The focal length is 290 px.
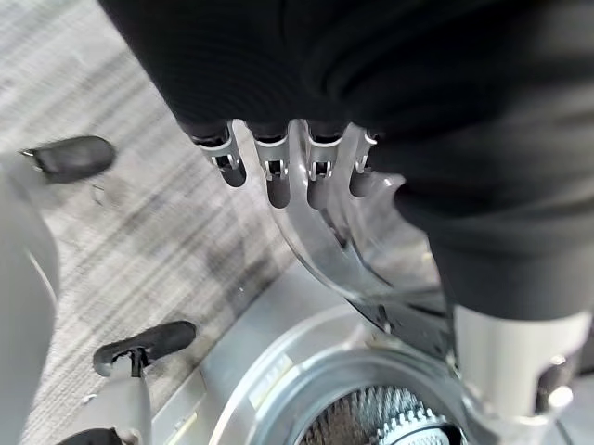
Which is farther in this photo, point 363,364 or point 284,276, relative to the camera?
point 284,276

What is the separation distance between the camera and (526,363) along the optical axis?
0.074 m

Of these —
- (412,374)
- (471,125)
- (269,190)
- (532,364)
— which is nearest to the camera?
(471,125)

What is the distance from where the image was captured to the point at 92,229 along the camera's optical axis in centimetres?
49.4

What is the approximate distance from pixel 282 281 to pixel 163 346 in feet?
0.801

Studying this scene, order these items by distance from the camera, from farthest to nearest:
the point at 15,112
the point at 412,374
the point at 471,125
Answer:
the point at 15,112
the point at 412,374
the point at 471,125

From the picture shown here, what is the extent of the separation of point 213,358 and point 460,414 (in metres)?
0.425

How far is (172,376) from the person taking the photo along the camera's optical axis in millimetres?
579

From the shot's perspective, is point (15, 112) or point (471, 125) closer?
point (471, 125)

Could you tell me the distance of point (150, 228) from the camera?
0.530 meters

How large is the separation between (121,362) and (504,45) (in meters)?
0.593

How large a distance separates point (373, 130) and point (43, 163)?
561mm

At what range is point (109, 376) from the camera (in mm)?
455

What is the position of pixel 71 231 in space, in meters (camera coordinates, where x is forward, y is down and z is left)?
(0.482, -0.015, 0.383)

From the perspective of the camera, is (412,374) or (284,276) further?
(284,276)

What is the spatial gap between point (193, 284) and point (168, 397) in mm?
224

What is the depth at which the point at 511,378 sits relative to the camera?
0.258 ft

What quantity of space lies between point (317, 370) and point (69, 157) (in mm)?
498

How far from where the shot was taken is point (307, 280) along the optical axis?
56.7cm

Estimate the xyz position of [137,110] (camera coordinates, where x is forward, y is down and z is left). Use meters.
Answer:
(0.498, -0.221, 0.283)

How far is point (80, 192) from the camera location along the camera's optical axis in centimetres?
48.1

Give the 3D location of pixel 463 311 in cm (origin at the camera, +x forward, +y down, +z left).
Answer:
(8.0, 1.9, -4.4)

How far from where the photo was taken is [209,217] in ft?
1.871
